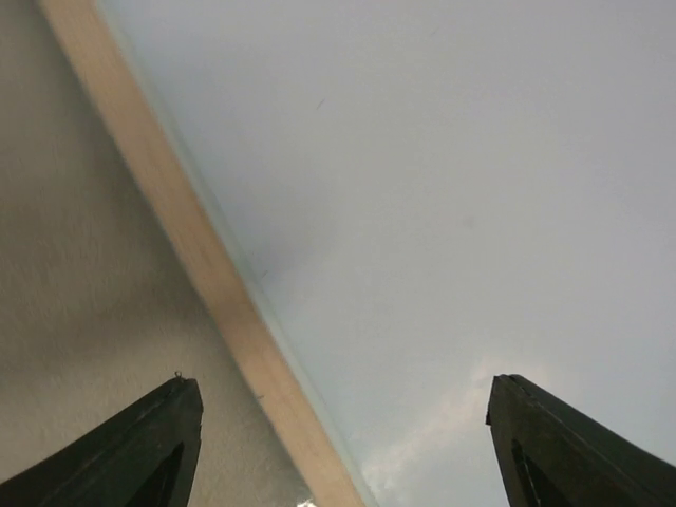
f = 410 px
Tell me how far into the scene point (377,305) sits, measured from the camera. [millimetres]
~172 mm
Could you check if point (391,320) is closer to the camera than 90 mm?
no
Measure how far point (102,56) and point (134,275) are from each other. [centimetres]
~7.4 cm
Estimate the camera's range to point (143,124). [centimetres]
~14.3 cm
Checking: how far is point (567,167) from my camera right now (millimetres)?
~214 mm
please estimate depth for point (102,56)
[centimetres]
~13.7 cm
